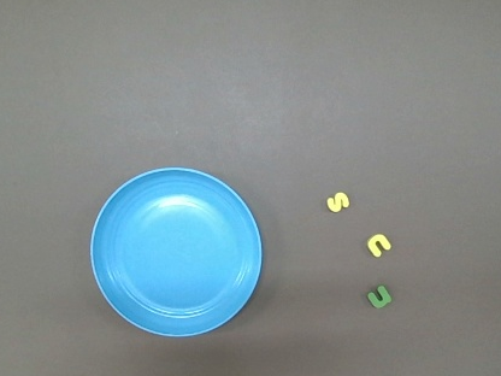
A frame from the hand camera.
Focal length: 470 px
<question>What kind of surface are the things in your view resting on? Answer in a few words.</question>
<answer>A plain, flat grey surface</answer>
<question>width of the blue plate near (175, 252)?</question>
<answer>It measures about 19.8 cm.</answer>
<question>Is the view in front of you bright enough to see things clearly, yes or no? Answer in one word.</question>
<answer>Yes</answer>
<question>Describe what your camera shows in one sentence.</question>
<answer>A round blue plate sits on a plain grey surface, with two yellow letter-shaped pieces and one green one to its right.</answer>
